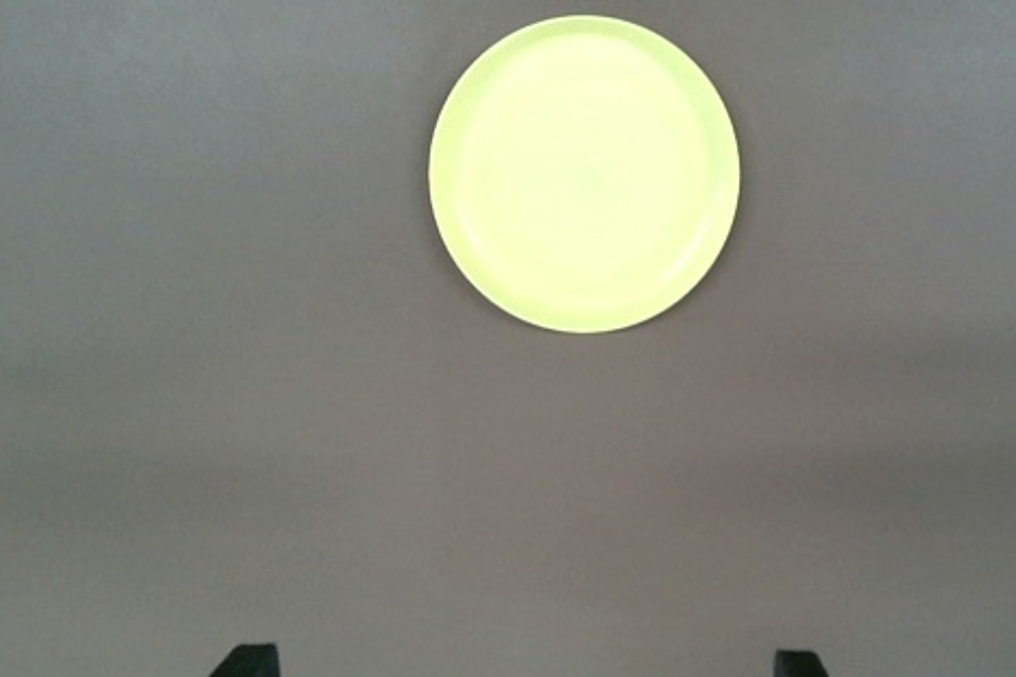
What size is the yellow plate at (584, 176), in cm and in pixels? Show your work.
Actual size: about 18.9 cm
Edge pixels: (584, 16), (584, 334)
Size in pixels = 334 - 16 = 318 px
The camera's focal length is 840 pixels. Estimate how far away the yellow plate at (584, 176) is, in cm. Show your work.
Depth = focal length * actual size / size in pixels = 840 * 18.9 / 318 = 49.9 cm
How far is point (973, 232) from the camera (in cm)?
52.2
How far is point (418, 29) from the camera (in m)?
0.50
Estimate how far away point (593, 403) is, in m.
0.55
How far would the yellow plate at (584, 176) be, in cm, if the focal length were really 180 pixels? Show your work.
Depth = focal length * actual size / size in pixels = 180 * 18.9 / 318 = 10.7 cm
